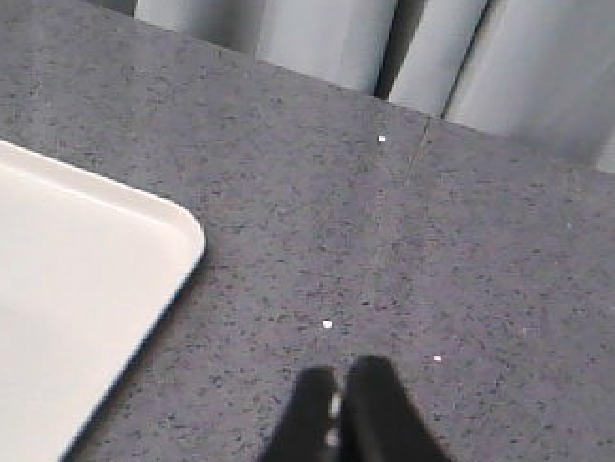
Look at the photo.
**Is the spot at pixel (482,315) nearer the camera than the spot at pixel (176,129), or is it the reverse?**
The spot at pixel (482,315)

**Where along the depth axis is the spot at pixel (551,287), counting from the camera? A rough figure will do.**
Around 531 mm

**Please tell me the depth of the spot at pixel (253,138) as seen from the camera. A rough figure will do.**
Around 587 mm

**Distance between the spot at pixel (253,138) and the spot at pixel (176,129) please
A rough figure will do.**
Around 49 mm

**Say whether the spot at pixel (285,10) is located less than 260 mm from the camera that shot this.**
No

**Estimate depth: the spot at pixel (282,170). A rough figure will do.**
Around 566 mm

